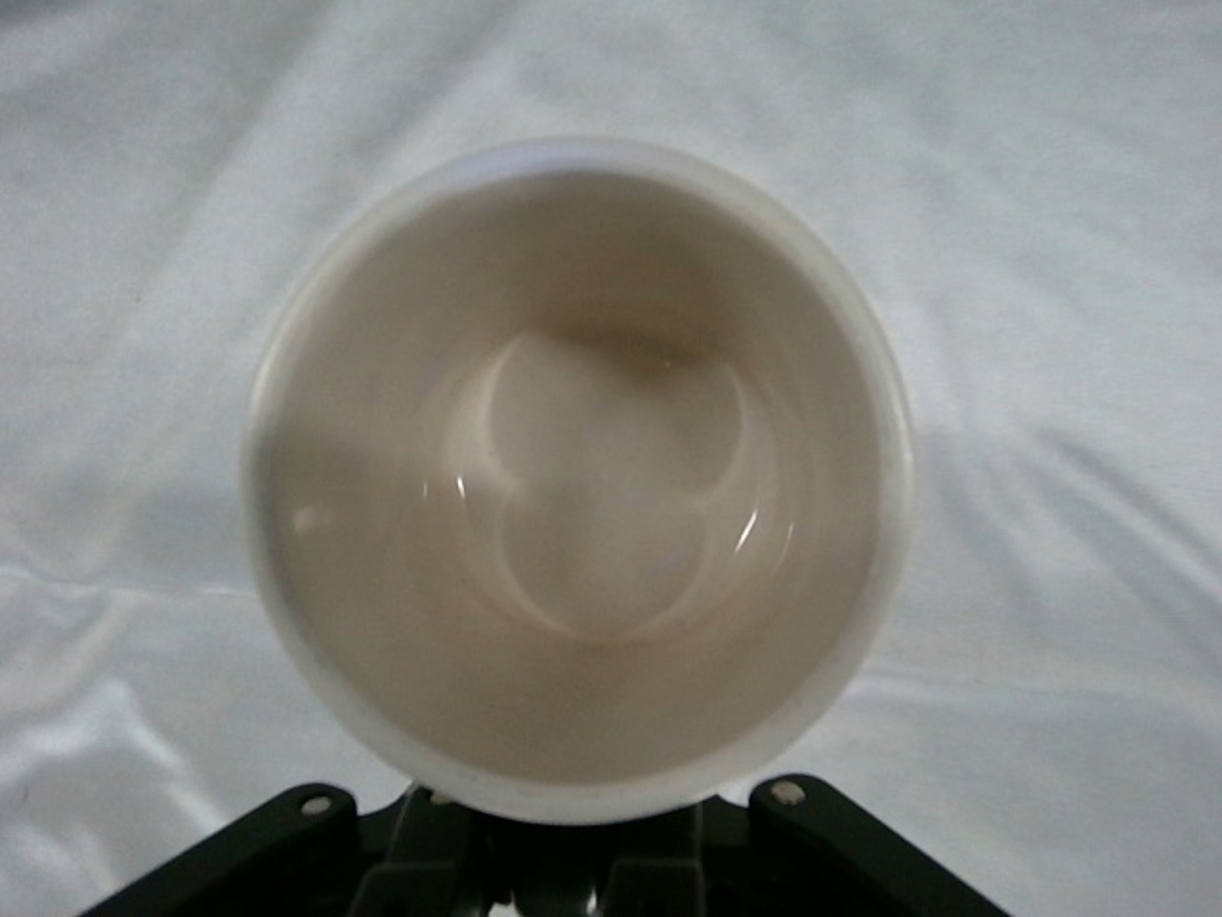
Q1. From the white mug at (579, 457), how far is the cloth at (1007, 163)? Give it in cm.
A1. About 18.0 centimetres, straight-line.

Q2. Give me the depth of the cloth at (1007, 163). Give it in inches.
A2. About 9.2 inches from the camera.

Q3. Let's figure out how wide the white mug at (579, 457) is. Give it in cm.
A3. I'd put it at 9.3 centimetres.

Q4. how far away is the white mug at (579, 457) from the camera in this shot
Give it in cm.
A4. The camera is 15.6 centimetres from the white mug at (579, 457).

